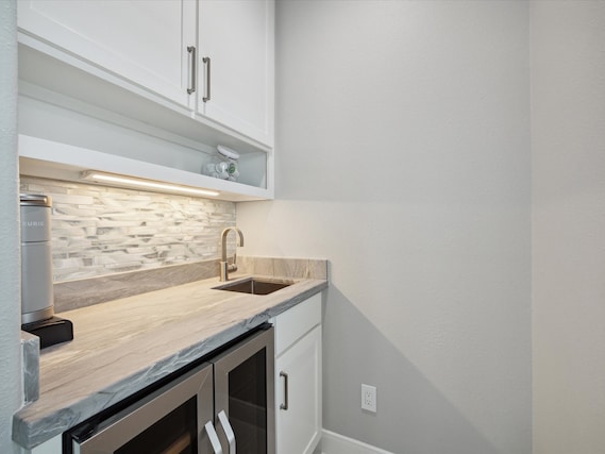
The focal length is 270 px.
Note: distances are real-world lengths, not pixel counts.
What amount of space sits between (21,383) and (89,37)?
835 millimetres

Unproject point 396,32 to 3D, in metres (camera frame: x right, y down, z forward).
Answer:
(0.45, -0.93, 1.29)

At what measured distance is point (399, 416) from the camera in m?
1.28

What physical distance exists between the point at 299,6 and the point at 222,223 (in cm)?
129

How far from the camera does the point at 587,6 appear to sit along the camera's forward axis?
72cm

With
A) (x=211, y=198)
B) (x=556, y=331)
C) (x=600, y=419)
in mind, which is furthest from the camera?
(x=211, y=198)

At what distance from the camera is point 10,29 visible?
17.1 inches

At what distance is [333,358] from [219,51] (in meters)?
1.54

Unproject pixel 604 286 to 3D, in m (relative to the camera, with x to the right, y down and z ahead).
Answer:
(0.74, 0.15, 0.65)

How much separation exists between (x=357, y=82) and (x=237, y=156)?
73 centimetres

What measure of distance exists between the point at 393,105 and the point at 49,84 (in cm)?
130

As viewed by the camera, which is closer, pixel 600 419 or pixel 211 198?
pixel 600 419

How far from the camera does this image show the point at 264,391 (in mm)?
940

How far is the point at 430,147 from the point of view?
123 centimetres

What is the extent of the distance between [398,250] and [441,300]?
285 mm

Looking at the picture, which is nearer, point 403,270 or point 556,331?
point 556,331

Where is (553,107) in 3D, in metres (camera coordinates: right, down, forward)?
(0.84, -0.40, 0.89)

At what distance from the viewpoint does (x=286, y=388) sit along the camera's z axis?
1.06 meters

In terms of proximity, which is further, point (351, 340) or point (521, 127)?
point (351, 340)

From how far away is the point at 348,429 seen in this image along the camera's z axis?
1.38 metres

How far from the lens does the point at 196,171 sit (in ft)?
4.57

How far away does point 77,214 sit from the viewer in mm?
993

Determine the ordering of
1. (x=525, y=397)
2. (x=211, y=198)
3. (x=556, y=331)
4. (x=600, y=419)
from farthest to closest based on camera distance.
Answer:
(x=211, y=198), (x=525, y=397), (x=556, y=331), (x=600, y=419)
